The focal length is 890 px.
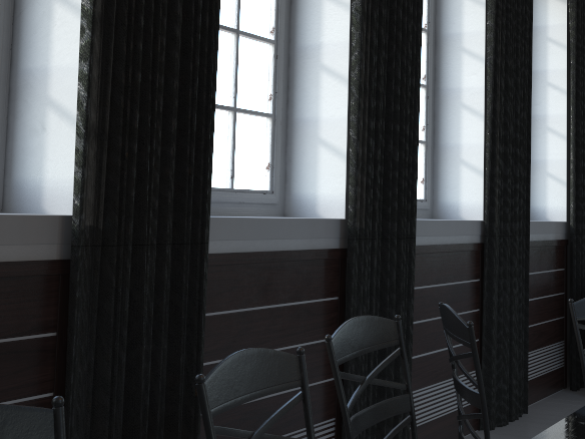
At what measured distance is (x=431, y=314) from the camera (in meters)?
4.71

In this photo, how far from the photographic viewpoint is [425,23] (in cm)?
535

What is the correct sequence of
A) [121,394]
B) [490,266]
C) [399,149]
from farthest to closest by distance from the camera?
[490,266] → [399,149] → [121,394]

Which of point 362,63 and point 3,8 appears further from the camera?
point 362,63

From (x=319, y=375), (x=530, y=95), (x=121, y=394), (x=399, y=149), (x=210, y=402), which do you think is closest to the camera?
(x=210, y=402)

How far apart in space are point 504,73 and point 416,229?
137 cm

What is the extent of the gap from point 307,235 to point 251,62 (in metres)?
0.85

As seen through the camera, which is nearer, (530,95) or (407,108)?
(407,108)

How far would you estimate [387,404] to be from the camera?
2.54 metres

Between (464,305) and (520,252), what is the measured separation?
0.75 meters

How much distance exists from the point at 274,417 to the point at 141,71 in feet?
4.47

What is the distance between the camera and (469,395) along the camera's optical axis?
2.77 metres

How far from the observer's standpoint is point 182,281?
3017 mm

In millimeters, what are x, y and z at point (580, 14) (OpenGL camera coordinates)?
(2167, 1536, -6447)

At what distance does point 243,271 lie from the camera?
11.2 feet

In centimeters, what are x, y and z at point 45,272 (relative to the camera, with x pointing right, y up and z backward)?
(-71, -15, -267)

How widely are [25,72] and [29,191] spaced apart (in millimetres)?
387

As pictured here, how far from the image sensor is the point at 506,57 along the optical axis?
532cm

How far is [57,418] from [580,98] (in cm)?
569

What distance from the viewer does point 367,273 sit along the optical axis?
4.03 metres

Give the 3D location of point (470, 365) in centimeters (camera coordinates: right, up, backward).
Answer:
(102, -83, -513)

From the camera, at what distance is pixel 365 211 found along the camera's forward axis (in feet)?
13.2

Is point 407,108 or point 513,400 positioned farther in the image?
point 513,400
